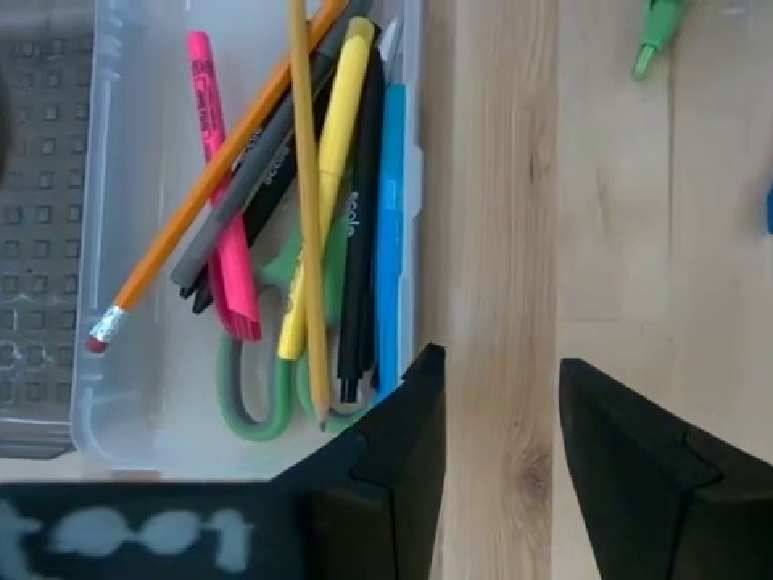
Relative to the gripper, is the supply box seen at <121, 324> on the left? yes
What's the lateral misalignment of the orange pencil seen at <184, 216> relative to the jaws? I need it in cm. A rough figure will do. 12cm to the left
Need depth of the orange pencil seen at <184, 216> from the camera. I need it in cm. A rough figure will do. approx. 21cm
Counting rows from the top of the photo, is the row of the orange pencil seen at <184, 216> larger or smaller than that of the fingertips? smaller
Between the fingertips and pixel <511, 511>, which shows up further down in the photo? pixel <511, 511>
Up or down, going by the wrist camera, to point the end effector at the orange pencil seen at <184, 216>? up
